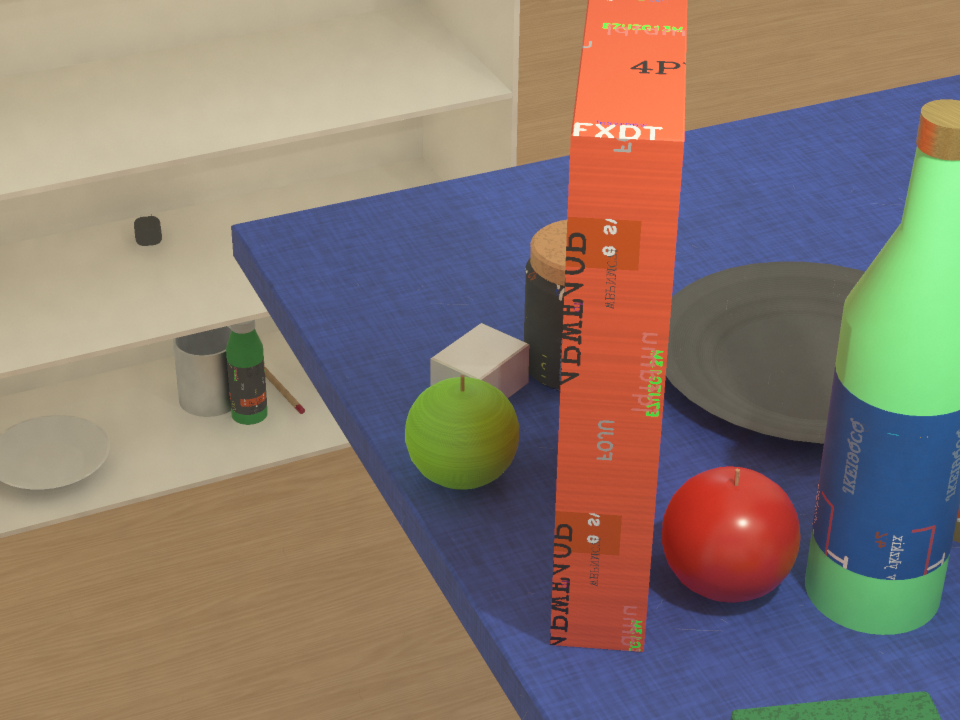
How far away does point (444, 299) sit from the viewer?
51.81 inches

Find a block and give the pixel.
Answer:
(484, 360)

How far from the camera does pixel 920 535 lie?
100.3cm

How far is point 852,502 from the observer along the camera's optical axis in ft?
3.29

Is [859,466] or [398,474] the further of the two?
[398,474]

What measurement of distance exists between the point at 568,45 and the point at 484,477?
7.117ft

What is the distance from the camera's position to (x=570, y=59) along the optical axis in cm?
315.4

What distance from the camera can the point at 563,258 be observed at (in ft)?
3.87

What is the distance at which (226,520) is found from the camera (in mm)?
2167

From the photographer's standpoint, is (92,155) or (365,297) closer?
(365,297)

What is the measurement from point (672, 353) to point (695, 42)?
2.06m

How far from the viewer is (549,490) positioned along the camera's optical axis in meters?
1.14

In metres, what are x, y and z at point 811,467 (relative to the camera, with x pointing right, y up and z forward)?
(0.204, -0.066, 1.164)

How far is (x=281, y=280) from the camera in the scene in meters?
1.33

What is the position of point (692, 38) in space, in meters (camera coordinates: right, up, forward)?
(0.362, 0.548, 3.225)

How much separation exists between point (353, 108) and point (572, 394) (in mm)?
1187

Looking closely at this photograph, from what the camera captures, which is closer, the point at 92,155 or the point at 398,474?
the point at 398,474

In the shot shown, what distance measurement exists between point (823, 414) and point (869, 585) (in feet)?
0.65
